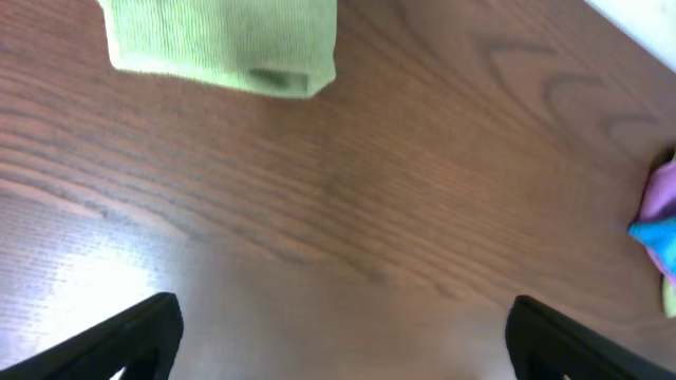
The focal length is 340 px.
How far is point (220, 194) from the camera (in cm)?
27.0
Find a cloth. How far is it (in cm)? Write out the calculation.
Pixel: (249, 45)
Edge pixels: (109, 49), (333, 49)
Span in the image = 333 - 109 = 224 px
Real span: about 13.4 cm
Depth = focal length * real span / span in the image = 340 * 13.4 / 224 = 20.3 cm
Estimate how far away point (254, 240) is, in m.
0.284
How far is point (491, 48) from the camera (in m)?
0.341
